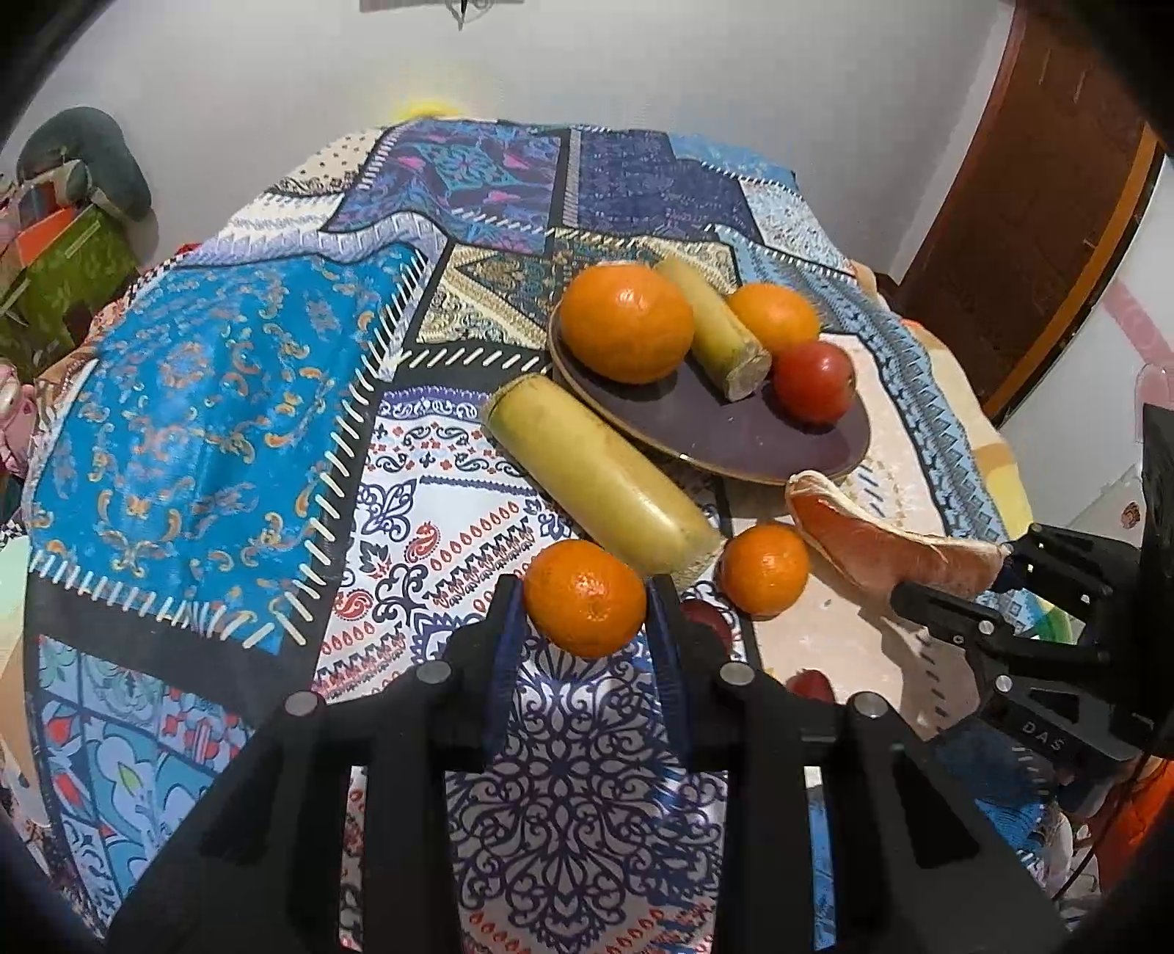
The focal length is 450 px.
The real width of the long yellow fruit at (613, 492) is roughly 3.5 centimeters.
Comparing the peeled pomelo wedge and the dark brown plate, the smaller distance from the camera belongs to the peeled pomelo wedge.
